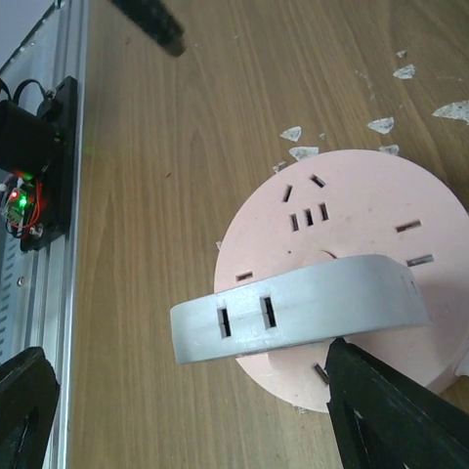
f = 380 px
Input: Without any mirroring error, which side of the gripper does the socket show up on in the camera image, right or left?
Output: right
Input: To extend this photo's scene beyond the socket, continuing away from the gripper, should I add canvas on the right or left edge?
Output: right
Input: Suppose both were swapped for identical balls at the same spots. Which ball would appear larger, the socket or the plug?
Output: the plug
Input: Scanning the photo from top to bottom, do you reach the socket after the plug?
Output: no
Input: Turn the image upside down: which of the plug or the socket would now appear higher?
Output: the plug
